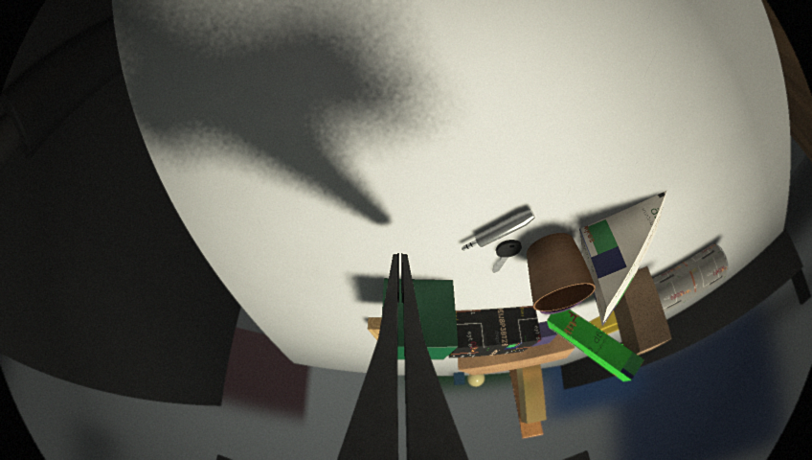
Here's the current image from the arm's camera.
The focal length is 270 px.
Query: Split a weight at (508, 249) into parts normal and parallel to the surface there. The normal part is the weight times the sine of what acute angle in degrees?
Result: 88
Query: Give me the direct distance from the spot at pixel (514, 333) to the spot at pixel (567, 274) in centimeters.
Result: 15.2
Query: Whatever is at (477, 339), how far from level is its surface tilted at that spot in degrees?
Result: 90
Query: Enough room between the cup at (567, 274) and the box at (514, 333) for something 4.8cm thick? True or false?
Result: True.
